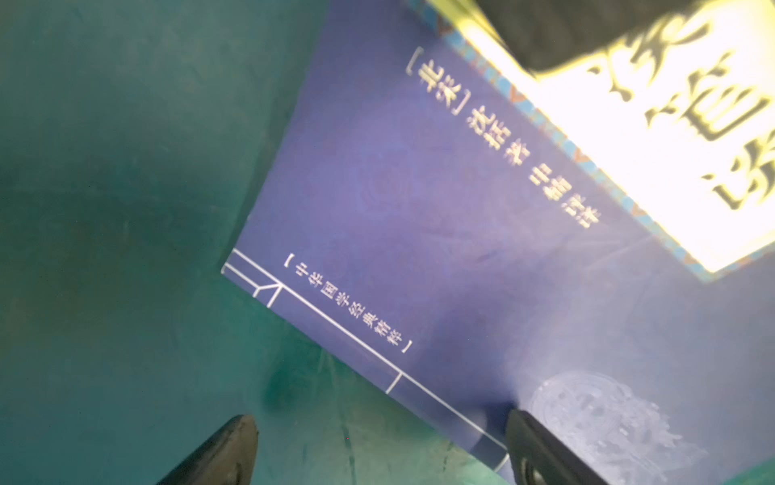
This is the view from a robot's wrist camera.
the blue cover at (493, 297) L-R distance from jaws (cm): right: 4
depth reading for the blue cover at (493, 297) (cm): 9
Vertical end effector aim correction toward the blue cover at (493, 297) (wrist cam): up
